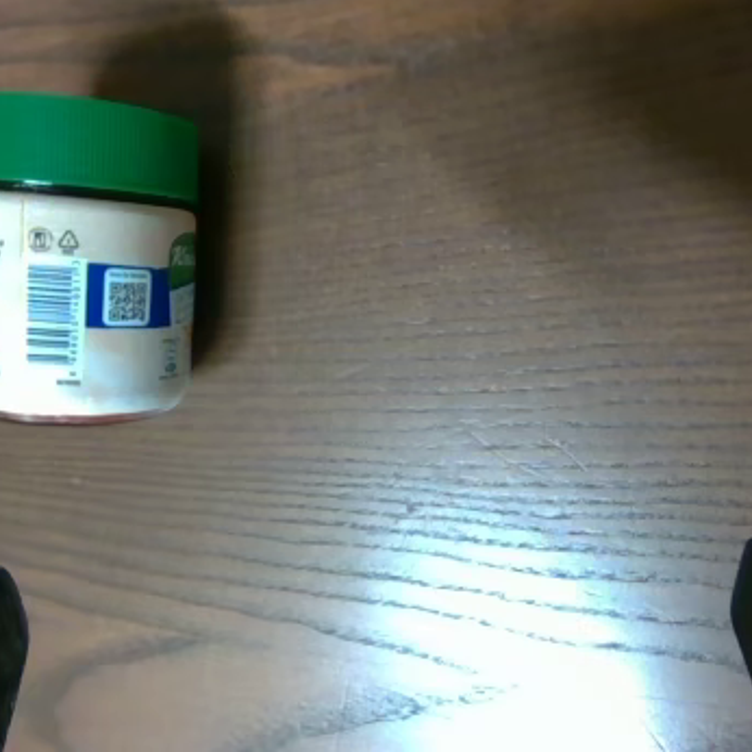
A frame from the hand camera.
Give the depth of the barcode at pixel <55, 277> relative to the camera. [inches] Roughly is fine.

7 inches.

